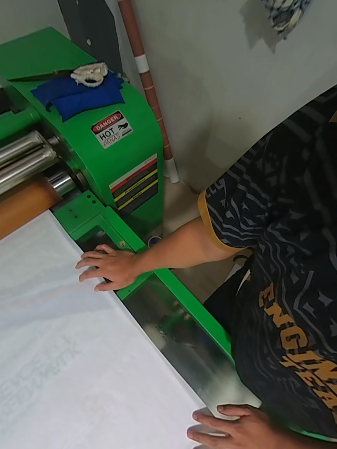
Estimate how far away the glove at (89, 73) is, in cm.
63.9
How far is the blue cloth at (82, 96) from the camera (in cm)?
63.1
